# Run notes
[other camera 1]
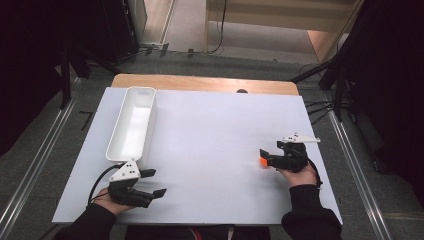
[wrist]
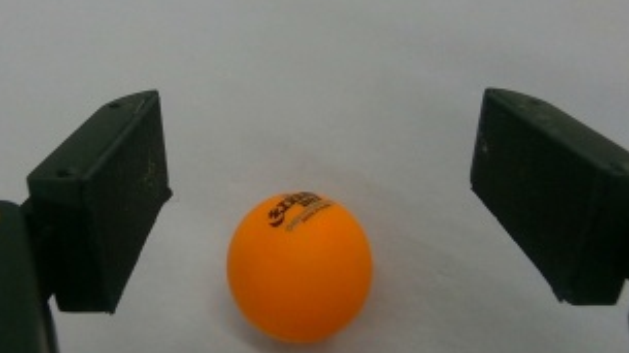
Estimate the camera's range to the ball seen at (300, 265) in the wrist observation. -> Roughly 11.5 cm
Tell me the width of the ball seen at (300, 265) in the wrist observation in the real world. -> Roughly 4.0 cm
